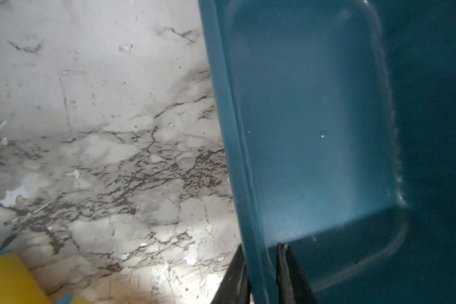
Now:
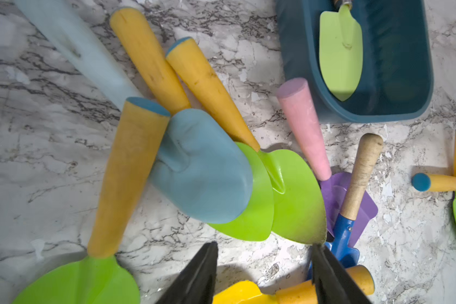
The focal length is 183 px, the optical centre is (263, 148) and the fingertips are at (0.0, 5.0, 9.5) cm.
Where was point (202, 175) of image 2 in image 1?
out of view
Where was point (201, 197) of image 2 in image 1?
out of view
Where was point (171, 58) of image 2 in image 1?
out of view
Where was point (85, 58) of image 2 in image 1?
out of view
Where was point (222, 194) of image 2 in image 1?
out of view
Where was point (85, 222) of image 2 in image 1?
out of view
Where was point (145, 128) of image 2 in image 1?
out of view
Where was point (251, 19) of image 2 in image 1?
[199, 161]
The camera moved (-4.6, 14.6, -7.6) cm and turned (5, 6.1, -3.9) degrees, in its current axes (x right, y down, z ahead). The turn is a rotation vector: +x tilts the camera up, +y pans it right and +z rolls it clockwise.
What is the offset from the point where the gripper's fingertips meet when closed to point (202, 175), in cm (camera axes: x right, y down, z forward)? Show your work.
Same point in image 1: out of view, so can't triangulate
Estimated depth ≈ 13.9 cm
Right of the camera ≈ -4.6 cm
Down from the camera ≈ 1.9 cm
Offset = (right, down, depth) - fingertips = (-4.6, 1.9, 13.9) - (0.0, 5.0, 9.5) = (-4.6, -3.1, 4.4) cm
Between the fingers? no
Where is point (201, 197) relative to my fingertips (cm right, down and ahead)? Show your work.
Same point in image 1: out of view, so can't triangulate
Estimated depth ≈ 14.1 cm
Right of the camera ≈ -4.8 cm
Down from the camera ≈ 3.5 cm
Offset = (right, down, depth) - fingertips = (-4.8, 3.5, 14.1) - (0.0, 5.0, 9.5) = (-4.8, -1.5, 4.6) cm
Between the fingers? no
